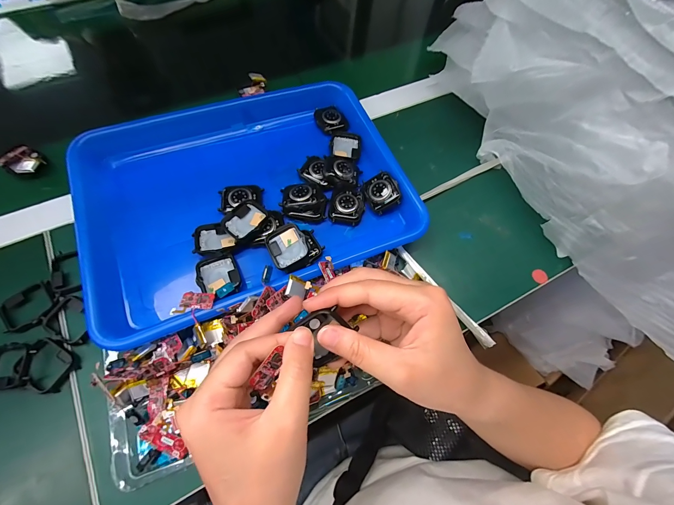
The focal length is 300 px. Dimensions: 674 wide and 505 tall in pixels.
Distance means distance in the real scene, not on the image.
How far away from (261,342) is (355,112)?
313 millimetres

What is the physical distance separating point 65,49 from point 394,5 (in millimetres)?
1503

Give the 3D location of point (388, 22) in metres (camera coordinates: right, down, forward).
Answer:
(0.288, -1.286, 1.696)

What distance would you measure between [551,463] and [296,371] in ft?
0.81

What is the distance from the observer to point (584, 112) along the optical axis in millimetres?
303

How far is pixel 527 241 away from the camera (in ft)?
1.16

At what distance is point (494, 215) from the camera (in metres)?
0.36

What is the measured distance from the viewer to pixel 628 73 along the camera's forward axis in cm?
26.4

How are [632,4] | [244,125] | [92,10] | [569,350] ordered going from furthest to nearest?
[569,350], [92,10], [244,125], [632,4]

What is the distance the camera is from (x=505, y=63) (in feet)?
1.04

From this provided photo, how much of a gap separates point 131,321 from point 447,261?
0.32 metres

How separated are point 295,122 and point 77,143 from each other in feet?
0.77

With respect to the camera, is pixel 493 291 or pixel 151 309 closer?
pixel 151 309

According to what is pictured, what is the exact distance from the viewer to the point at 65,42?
3.037 feet

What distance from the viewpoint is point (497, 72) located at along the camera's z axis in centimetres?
32.3

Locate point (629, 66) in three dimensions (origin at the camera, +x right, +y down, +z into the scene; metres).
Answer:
(0.250, -0.159, 0.260)

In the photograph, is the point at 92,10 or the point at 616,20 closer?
the point at 616,20

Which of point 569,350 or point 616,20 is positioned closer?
point 616,20

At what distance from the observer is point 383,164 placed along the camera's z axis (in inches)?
13.84

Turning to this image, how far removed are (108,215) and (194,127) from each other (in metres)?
0.14

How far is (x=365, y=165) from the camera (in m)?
0.36

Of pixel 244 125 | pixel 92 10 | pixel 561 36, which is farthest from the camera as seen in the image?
pixel 92 10

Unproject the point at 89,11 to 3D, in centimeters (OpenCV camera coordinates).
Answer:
(-42.1, -41.0, 51.8)
